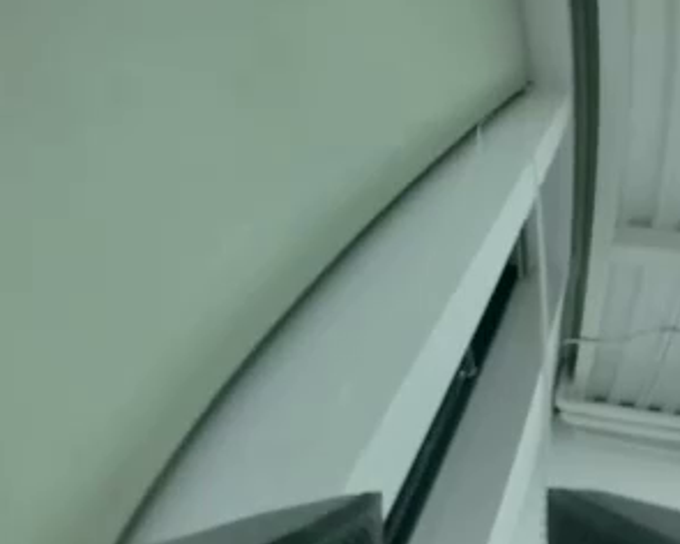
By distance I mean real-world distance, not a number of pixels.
- From the spot at (187, 51), how far is the spot at (577, 215)?
- 1487 millimetres
- How far away does the spot at (393, 238) sit from the point where this was shot?
- 458 millimetres
- does the spot at (476, 432) sit closer to the lens than the spot at (432, 91) does
(Y/N)
- N
- Do you think the spot at (577, 215) or the spot at (416, 323) is closer to the camera?
- the spot at (416, 323)
- The spot at (187, 51) further away than the spot at (628, 372)? (Y/N)
- N
